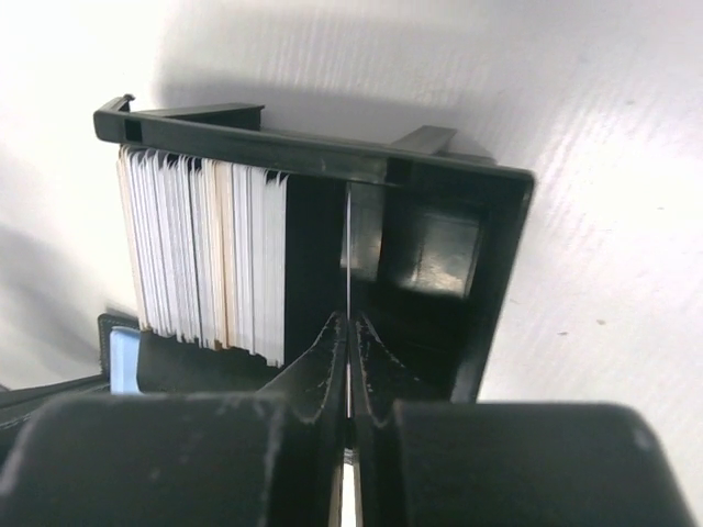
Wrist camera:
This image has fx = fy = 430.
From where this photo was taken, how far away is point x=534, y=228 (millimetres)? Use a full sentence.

Seen from the camera, point x=534, y=228 lies at a depth of 187 millimetres.

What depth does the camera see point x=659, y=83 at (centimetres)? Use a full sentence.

The depth of point x=659, y=83 is 15.7 centimetres.

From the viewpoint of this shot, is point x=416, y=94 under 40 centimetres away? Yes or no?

Yes

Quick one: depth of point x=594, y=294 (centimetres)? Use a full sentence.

Point x=594, y=294 is at a depth of 19.4 centimetres.

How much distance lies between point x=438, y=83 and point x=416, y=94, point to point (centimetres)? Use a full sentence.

Measured point to point, point x=438, y=83 and point x=416, y=94 are 1.0 centimetres apart.

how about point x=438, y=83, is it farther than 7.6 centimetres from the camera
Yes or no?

Yes

